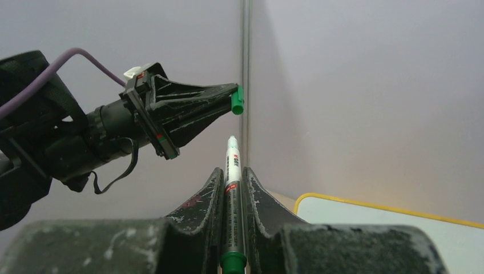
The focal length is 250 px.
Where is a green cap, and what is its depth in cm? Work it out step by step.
Position in the image: (237, 95)
Edge pixels: (237, 89), (237, 114)
Apparent size = 114 - 89 = 25 px
True size ≈ 2.4 cm
Depth = focal length * true size / apparent size = 250 * 2.4 / 25 = 24.0 cm
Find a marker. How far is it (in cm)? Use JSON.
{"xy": [232, 254], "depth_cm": 9.5}
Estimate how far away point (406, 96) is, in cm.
62.5
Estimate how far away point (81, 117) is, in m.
0.244
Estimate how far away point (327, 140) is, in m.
0.783
